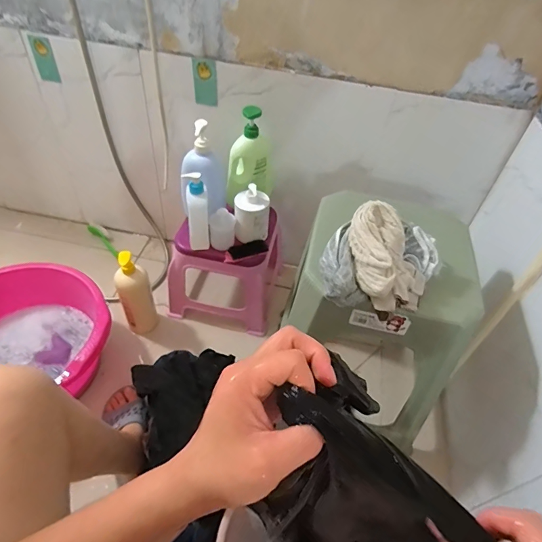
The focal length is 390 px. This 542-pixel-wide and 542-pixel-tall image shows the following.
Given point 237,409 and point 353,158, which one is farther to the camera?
point 353,158

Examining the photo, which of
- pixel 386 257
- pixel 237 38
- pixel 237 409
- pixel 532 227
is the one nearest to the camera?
pixel 237 409

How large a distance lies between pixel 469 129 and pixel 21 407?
1.001 metres

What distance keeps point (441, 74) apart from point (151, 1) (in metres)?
0.644

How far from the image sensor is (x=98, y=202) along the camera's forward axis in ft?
4.359

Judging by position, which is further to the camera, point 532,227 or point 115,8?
point 115,8

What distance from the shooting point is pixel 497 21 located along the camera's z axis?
748 millimetres

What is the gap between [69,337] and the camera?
101.8 centimetres

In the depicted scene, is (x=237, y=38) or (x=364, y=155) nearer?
(x=237, y=38)

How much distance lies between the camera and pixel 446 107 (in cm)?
88.2

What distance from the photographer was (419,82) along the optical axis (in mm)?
859

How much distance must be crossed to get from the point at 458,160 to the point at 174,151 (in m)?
0.738

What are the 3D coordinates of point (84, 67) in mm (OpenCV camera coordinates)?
(-459, -501, 953)

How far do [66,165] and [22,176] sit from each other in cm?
24.7

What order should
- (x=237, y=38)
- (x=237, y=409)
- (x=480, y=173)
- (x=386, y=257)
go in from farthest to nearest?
(x=480, y=173) → (x=237, y=38) → (x=386, y=257) → (x=237, y=409)

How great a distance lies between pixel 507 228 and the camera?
2.819 ft

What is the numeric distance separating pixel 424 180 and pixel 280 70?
1.491 feet

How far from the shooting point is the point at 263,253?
3.178ft

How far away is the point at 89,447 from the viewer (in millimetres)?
577

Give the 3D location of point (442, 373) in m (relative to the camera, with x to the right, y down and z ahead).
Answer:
(0.305, 0.183, 0.691)

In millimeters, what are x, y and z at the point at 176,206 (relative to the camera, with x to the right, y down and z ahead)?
(-310, -213, 1272)

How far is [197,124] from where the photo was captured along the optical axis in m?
0.842

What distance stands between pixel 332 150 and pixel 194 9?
0.445 m
